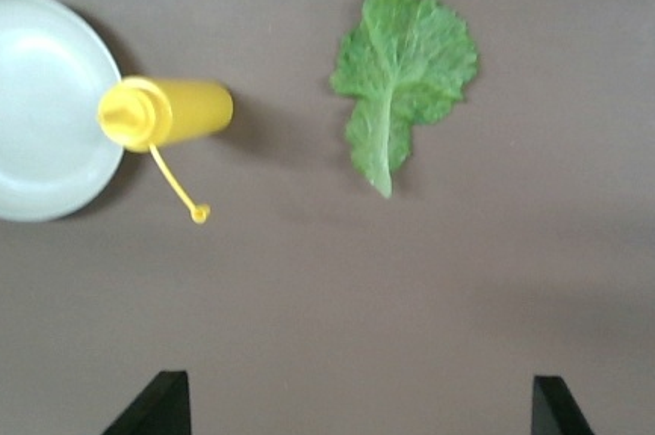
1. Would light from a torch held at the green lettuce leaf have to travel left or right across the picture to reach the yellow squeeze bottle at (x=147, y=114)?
left
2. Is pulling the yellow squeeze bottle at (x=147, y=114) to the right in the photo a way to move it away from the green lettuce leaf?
no
